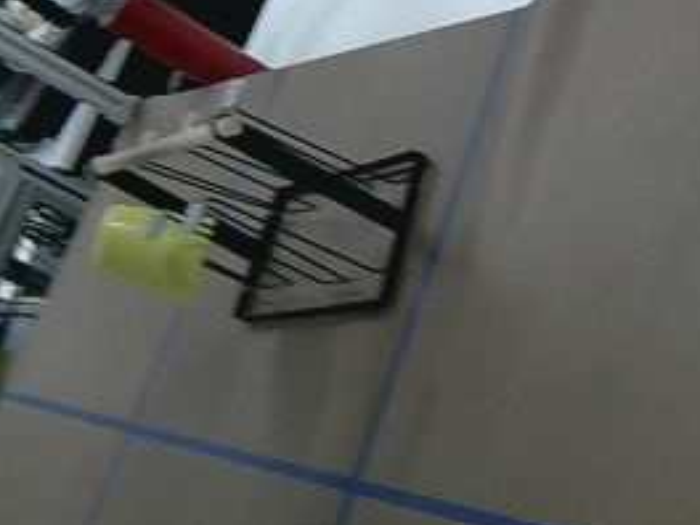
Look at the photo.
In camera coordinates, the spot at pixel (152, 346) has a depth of 1.08 meters.
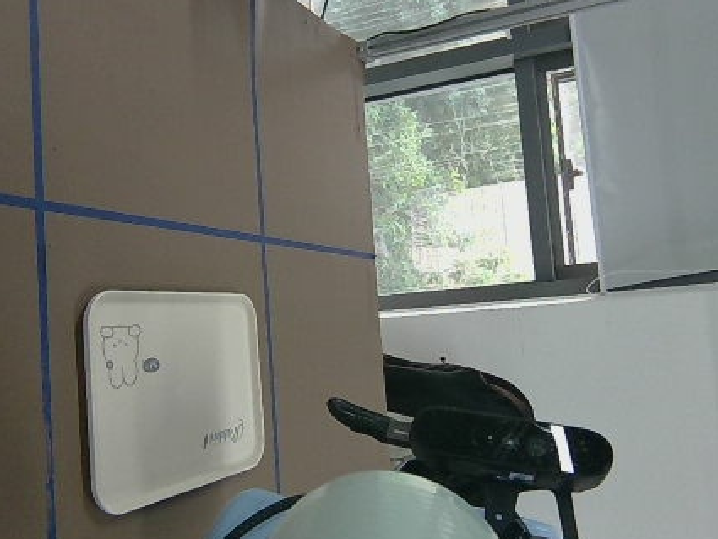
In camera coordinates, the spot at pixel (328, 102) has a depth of 1.32 meters.
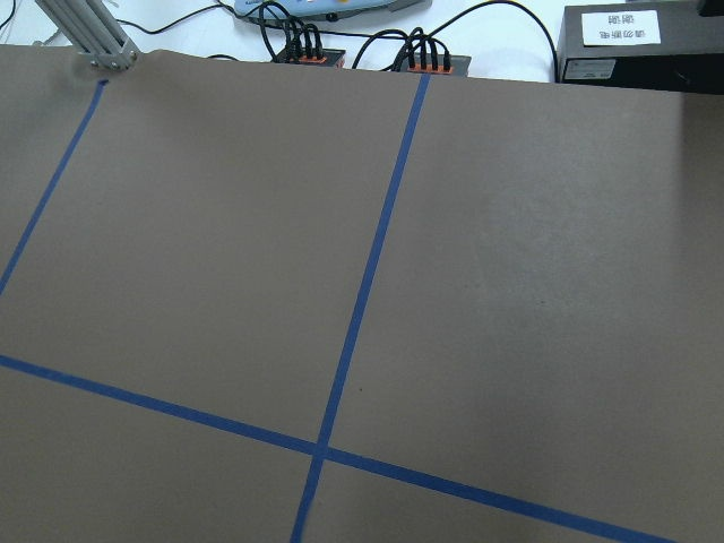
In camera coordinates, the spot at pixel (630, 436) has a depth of 0.40 meters.
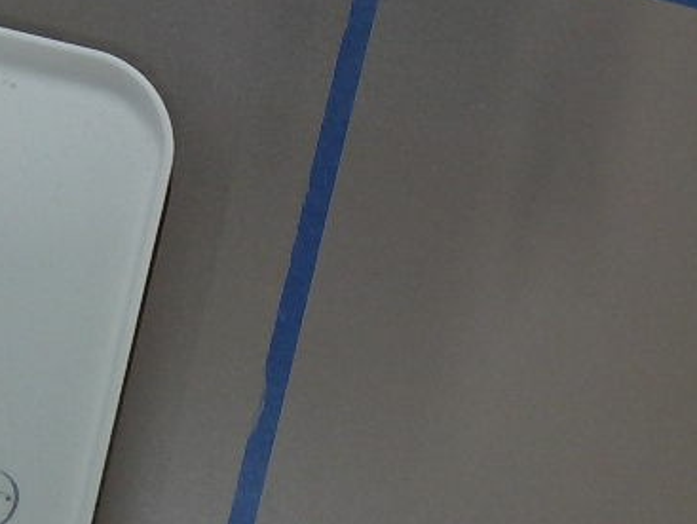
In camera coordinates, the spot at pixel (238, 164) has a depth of 0.33 meters.
